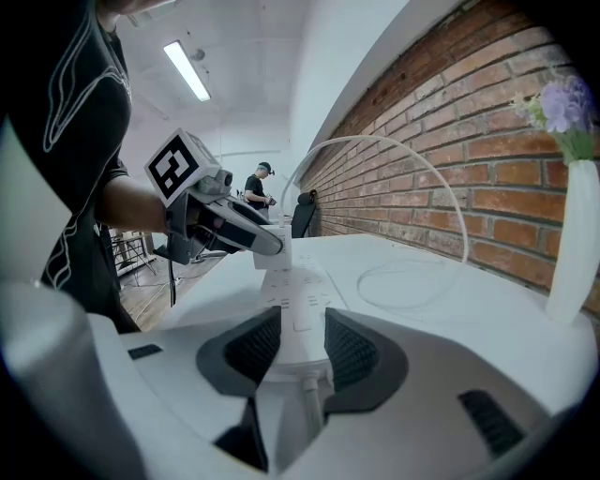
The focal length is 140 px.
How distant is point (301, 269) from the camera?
0.19m

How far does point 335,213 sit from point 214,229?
1.03 metres

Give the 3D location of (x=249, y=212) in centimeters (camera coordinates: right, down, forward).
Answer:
(-8.1, -4.4, 21.6)

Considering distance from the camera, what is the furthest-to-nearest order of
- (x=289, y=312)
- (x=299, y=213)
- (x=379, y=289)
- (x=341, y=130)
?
(x=299, y=213) > (x=341, y=130) > (x=379, y=289) > (x=289, y=312)

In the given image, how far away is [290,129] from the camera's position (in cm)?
239.7

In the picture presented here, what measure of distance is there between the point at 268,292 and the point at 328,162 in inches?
48.62

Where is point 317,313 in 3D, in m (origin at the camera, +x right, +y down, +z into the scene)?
(0.016, 0.068, 0.120)

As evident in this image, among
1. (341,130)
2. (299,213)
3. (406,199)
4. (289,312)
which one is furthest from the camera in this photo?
(299,213)

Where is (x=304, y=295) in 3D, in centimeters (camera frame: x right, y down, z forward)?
(0.4, 5.8, 13.9)

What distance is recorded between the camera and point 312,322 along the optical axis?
11.2cm

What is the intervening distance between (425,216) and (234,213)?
50.1 centimetres

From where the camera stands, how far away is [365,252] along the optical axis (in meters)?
0.38

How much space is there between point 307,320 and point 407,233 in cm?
49.2

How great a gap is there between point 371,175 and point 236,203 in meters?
0.64

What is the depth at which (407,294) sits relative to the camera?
0.17 metres

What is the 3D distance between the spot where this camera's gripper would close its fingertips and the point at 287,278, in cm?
5.9

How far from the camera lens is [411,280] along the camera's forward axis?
210 millimetres

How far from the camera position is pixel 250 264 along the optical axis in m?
0.32

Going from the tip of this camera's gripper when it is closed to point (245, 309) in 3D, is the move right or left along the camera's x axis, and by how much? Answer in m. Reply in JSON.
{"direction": "left", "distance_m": 0.065}

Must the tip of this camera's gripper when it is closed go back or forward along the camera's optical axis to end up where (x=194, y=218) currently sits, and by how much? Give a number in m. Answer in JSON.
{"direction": "forward", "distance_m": 0.040}

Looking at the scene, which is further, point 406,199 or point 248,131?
point 248,131

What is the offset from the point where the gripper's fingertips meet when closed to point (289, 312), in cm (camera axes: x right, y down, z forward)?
(-0.3, 1.5, 1.5)

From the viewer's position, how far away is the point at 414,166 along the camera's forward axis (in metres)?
0.35

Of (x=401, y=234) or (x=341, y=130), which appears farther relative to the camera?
(x=341, y=130)

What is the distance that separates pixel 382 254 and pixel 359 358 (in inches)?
13.98

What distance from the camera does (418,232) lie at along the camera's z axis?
1.235ft

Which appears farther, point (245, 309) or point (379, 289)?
point (379, 289)
